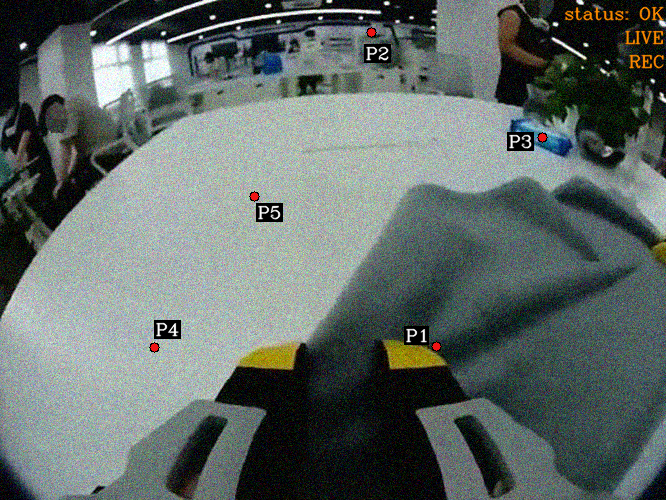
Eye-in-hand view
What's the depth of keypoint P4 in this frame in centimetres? Approx. 13.8 cm.
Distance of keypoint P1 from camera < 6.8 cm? No.
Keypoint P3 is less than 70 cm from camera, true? Yes.
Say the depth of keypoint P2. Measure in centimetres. Approx. 436.2 cm.
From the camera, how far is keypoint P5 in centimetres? Approx. 27.6 cm.
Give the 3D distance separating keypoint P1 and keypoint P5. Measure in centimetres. Approx. 23.7 cm.
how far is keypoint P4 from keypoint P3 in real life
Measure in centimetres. Approx. 73.1 cm.
